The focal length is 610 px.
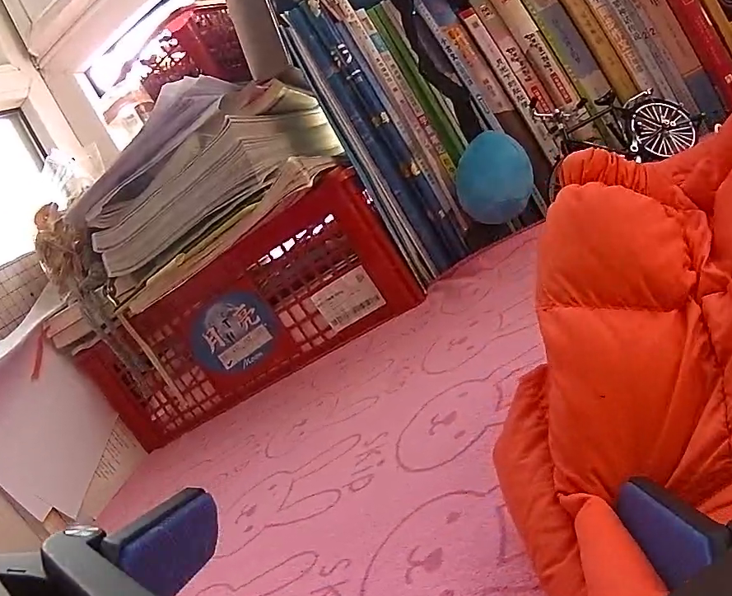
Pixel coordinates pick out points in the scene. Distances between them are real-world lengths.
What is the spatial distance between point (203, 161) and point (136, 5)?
1.402 ft

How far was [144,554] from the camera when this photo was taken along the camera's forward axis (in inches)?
4.09

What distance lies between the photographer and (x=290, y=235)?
1.859 feet

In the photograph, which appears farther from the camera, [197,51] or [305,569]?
[197,51]

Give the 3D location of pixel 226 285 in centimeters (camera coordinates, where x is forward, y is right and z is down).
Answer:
(59.8, -13.8, -1.3)

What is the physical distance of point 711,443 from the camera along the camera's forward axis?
13.0 centimetres

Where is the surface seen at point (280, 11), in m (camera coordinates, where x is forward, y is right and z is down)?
(0.528, -0.084, -0.268)

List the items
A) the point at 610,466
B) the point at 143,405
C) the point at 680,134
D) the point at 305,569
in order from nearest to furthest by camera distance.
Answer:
1. the point at 610,466
2. the point at 305,569
3. the point at 680,134
4. the point at 143,405

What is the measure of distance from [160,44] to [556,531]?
1.903 ft

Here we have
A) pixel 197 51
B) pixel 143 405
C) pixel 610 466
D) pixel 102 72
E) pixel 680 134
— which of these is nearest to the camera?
pixel 610 466

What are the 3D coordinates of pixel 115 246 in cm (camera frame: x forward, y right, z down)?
(57.4, -24.8, -5.3)

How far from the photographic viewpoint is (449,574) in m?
0.194

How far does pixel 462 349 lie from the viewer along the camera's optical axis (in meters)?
0.382

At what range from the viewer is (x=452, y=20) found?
20.77 inches

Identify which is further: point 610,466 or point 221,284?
point 221,284

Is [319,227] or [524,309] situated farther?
[319,227]

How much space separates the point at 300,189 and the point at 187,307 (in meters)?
0.215

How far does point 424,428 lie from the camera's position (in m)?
0.311

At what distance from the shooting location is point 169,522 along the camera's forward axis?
118 mm

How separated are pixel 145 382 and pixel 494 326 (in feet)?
1.345

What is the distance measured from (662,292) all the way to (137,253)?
0.512 meters

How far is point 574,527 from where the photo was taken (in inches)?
5.49

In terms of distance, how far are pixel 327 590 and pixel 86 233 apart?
508mm
